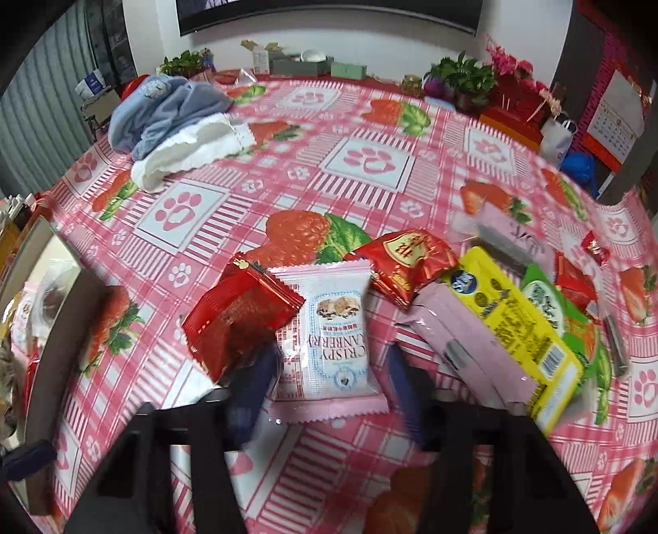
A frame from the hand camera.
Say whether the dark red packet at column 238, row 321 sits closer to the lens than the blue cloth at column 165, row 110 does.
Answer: Yes.
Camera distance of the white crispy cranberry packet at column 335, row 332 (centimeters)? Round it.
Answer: The camera sees the white crispy cranberry packet at column 335, row 332 at a depth of 11cm.
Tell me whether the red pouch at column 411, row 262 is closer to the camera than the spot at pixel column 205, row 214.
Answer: Yes.
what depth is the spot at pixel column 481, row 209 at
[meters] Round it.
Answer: From the lens, the spot at pixel column 481, row 209 is about 0.17m away.
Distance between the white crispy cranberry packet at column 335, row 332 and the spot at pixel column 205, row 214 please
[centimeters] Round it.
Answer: The spot at pixel column 205, row 214 lies at a distance from the white crispy cranberry packet at column 335, row 332 of about 14cm.
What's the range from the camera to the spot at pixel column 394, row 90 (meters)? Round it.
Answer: Looking through the camera, the spot at pixel column 394, row 90 is about 0.92m away.
